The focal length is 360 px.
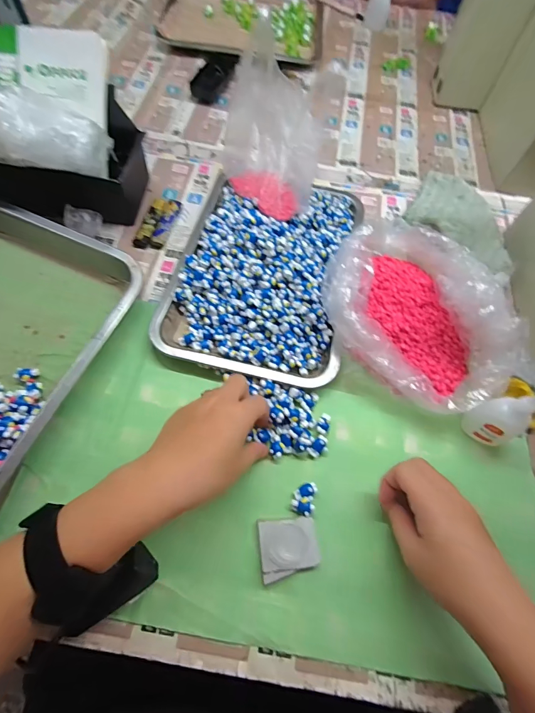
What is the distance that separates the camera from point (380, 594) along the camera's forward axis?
30.3 cm

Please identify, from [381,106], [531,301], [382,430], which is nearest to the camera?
[382,430]

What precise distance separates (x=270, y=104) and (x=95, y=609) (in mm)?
545

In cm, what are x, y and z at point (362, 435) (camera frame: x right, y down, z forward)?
(9.9, 8.2, 37.2)

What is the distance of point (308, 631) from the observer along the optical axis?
292mm

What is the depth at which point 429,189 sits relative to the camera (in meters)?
0.537

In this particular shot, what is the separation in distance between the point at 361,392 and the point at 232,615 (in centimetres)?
23.9

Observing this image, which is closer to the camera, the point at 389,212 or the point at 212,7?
the point at 389,212

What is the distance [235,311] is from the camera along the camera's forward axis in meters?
0.406

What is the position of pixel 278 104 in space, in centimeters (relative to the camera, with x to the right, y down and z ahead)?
(1.4, -30.9, 43.5)

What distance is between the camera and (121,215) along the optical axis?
1.574 ft

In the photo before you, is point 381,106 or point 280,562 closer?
point 280,562

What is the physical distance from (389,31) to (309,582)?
3.345ft

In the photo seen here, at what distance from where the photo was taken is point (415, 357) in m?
0.394

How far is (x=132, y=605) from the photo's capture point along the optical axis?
29.7 centimetres

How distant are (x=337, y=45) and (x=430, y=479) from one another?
33.75 inches

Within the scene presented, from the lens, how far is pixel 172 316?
413 mm

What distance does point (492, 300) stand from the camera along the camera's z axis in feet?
1.130

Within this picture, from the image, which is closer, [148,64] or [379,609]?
[379,609]

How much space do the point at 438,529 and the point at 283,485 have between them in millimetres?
138

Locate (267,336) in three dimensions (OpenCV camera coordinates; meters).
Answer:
(0.000, -0.023, 0.402)

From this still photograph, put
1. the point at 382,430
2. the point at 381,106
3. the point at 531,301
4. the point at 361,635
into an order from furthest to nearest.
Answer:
the point at 381,106 → the point at 531,301 → the point at 382,430 → the point at 361,635

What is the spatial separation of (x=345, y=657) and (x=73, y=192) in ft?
1.994
